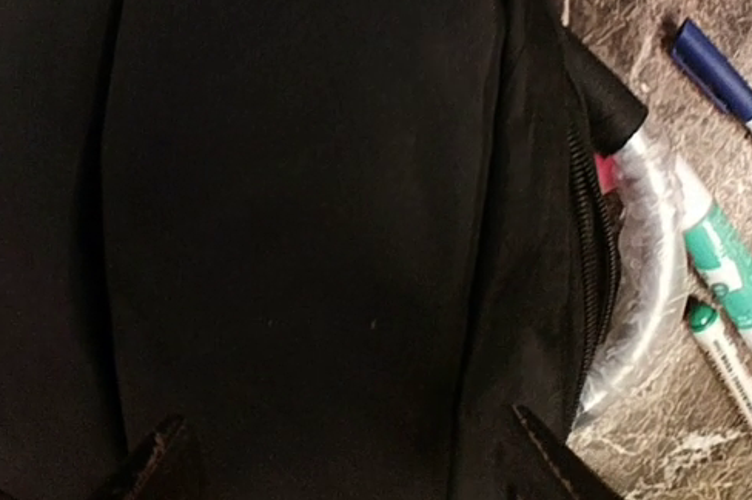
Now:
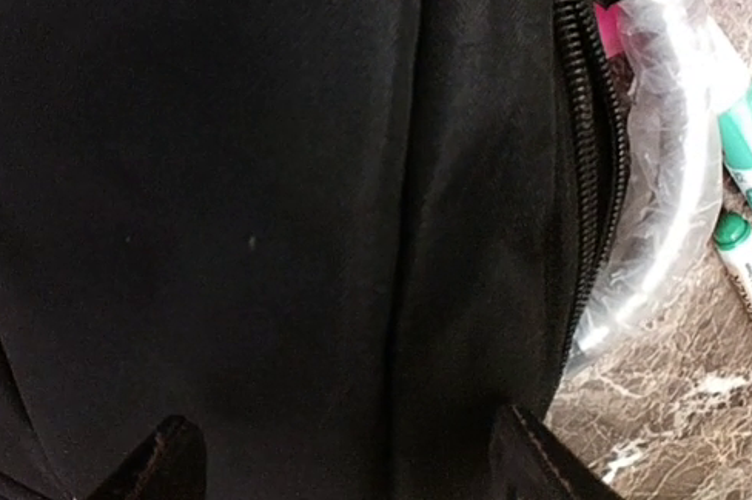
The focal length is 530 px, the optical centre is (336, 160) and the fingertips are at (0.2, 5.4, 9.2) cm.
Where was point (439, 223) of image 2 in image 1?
[493, 313]
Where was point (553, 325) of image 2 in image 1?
[566, 388]
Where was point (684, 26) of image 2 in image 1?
[660, 171]
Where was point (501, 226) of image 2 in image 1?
[531, 317]
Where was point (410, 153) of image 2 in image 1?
[477, 266]
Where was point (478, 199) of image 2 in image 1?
[517, 297]
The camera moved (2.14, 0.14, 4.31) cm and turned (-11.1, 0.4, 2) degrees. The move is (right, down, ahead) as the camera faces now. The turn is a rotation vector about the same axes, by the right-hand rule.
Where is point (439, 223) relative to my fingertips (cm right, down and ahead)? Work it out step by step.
Match in image 1: (493, 313)
Lens distortion: too large to triangulate
Depth by eye ≈ 7.7 cm
Right of the camera = (x - centre x) × depth / focal length = (439 - 336) × 7.7 / 530 = 1.5 cm
Down from the camera = (y - centre y) × depth / focal length = (223 - 160) × 7.7 / 530 = 0.9 cm
Offset = (right, down, depth) - fingertips = (1.5, 0.9, 7.7) - (0.2, 5.4, 9.2) = (1.3, -4.5, -1.5) cm
Would the fingertips close on that exact spot? no
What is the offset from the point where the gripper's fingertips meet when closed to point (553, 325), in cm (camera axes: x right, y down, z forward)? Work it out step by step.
Match in image 1: (566, 388)
Lens distortion: too large to triangulate
Depth by eye ≈ 9.5 cm
Right of the camera ≈ 4.3 cm
Down from the camera ≈ 3.3 cm
Offset = (right, down, depth) - fingertips = (4.3, 3.3, 9.5) - (0.2, 5.4, 9.2) = (4.1, -2.1, 0.3) cm
Would the fingertips close on that exact spot? maybe
